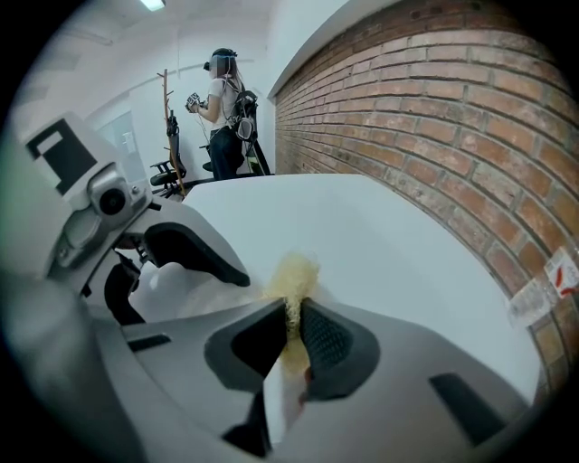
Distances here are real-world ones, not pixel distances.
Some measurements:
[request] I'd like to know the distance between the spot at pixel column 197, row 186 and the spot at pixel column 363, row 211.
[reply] I get 43.2 cm.
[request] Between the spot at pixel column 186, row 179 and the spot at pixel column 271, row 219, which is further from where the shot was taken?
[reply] The spot at pixel column 186, row 179, it's more distant.
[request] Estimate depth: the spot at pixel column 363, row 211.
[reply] It's roughly 26.7 cm from the lens.
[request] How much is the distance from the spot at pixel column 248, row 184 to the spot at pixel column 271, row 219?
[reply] My estimate is 17.4 cm.
